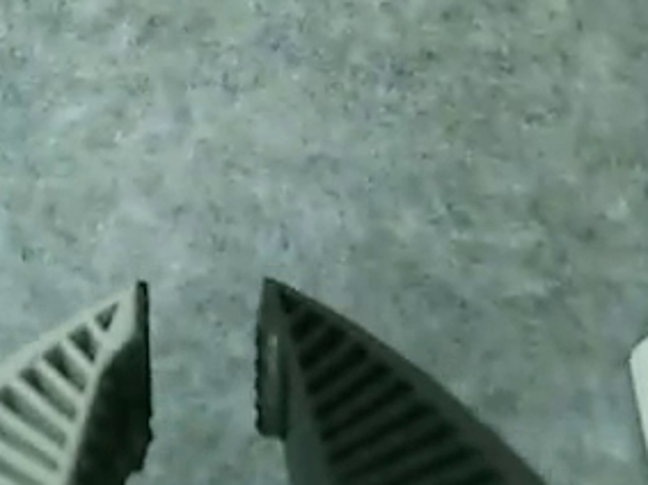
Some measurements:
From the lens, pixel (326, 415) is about 10.7 centimeters away.
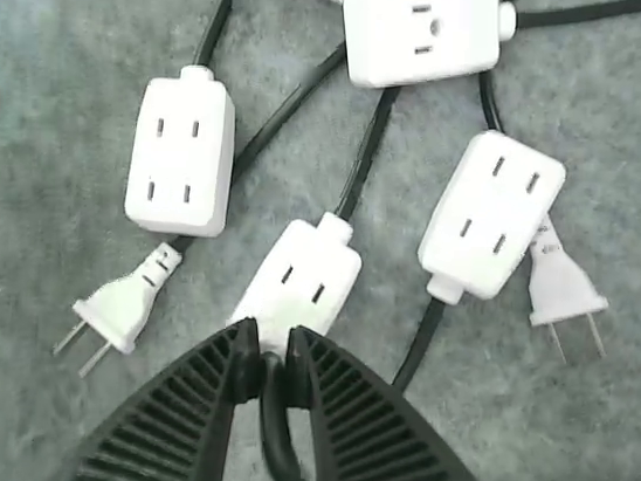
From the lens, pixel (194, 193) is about 17.1 centimeters away.
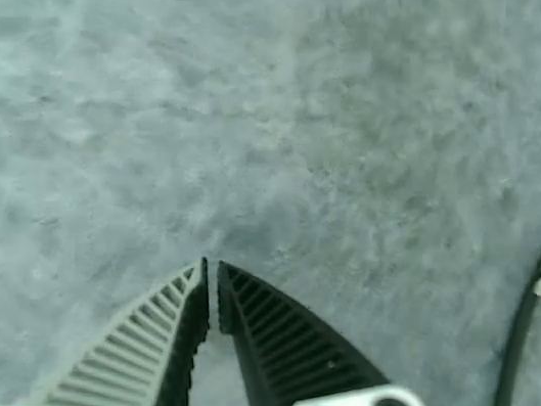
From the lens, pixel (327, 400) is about 7.7 centimeters away.
